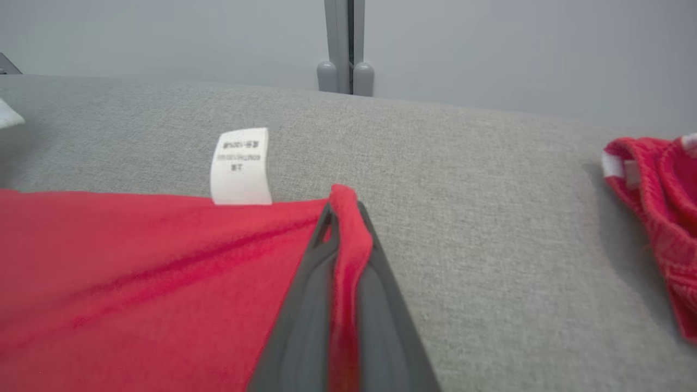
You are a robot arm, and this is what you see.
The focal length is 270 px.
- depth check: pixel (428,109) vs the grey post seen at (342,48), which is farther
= grey post seen at (342,48)
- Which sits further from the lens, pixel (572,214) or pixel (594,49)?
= pixel (594,49)
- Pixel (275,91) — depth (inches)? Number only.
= 10.0
